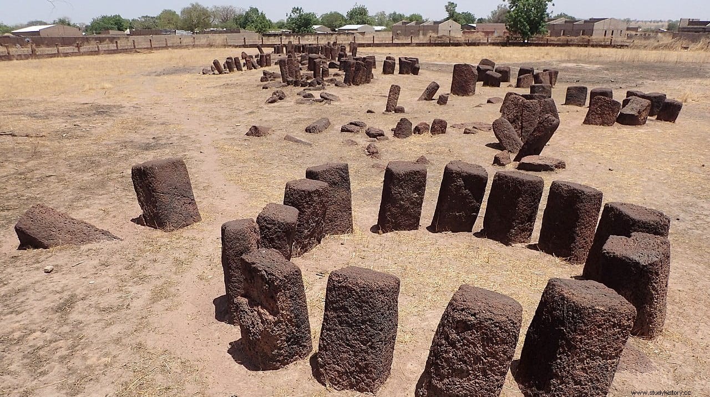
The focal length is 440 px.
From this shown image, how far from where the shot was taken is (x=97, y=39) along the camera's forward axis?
51.0 m

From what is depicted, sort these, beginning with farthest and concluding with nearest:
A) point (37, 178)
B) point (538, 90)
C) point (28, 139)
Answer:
point (538, 90), point (28, 139), point (37, 178)

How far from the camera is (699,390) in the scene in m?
3.94

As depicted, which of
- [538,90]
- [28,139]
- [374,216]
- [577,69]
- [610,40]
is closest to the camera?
[374,216]

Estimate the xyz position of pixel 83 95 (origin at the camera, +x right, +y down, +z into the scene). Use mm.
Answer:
(-13117, -4957, 21016)

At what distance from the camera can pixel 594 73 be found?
27.3 m

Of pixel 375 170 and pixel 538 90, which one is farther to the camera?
pixel 538 90

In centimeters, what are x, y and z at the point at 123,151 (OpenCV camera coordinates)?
(-641, -129, 1204)

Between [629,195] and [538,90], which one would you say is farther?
[538,90]

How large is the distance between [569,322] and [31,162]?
1262 cm

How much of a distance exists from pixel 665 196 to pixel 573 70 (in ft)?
76.8

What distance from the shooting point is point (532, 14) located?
45688 millimetres

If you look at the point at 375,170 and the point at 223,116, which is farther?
the point at 223,116

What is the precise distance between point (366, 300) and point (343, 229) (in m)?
3.45

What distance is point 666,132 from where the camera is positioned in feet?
42.5

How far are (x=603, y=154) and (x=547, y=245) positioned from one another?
6.12m

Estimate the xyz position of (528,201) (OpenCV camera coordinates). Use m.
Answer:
(2.56, 0.05, 6.41)

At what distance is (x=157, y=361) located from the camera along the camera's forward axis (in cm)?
429

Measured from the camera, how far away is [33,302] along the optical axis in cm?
532

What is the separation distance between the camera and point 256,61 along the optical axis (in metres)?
31.7

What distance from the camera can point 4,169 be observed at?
1054 centimetres

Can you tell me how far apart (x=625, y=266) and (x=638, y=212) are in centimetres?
118

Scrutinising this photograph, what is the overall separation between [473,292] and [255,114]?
1451cm
